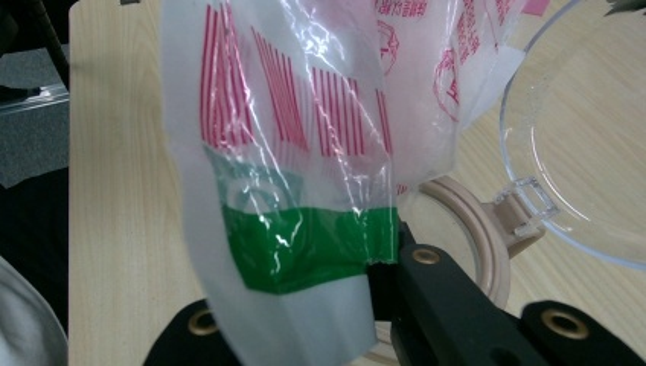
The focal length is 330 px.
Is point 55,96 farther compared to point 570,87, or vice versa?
point 55,96

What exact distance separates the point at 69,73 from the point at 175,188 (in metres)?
0.19

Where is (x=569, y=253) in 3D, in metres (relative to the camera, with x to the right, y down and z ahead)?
(0.167, 0.048, 0.223)

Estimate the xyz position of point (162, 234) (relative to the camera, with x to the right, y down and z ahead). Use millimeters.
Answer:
(-111, 36, 229)

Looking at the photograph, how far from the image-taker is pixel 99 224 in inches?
9.13

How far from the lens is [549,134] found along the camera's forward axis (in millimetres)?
277

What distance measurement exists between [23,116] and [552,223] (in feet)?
5.01

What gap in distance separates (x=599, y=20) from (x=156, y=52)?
34.6 cm

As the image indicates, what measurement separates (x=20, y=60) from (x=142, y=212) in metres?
1.57

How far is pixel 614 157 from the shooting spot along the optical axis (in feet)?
0.87

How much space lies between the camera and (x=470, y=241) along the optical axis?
136mm

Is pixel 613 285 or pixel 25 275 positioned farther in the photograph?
pixel 25 275

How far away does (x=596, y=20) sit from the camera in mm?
100

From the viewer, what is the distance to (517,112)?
0.402ft

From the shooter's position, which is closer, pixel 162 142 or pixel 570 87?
pixel 162 142

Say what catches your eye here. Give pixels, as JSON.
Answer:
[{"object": "green band", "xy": [305, 246]}]

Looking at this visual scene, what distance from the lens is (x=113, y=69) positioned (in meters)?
0.32

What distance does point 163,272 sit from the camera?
21.5 centimetres
